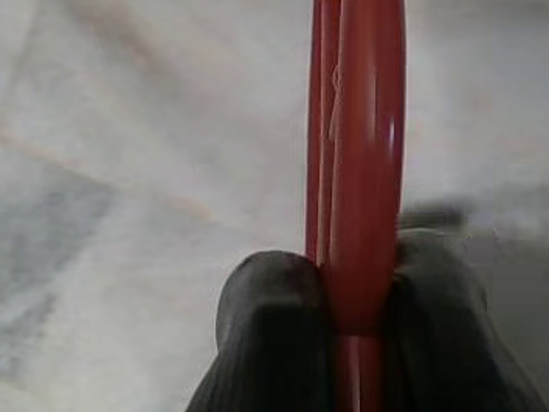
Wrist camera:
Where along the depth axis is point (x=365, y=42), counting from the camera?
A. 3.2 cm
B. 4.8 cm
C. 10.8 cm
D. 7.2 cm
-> D. 7.2 cm
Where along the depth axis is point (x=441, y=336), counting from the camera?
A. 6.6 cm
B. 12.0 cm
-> A. 6.6 cm
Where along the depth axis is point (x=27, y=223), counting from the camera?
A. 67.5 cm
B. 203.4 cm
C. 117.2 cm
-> A. 67.5 cm
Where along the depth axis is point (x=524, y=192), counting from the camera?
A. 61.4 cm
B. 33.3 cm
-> A. 61.4 cm
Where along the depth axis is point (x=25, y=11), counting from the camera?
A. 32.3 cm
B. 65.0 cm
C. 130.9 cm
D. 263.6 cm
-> B. 65.0 cm
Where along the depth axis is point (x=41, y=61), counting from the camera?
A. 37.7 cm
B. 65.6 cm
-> B. 65.6 cm
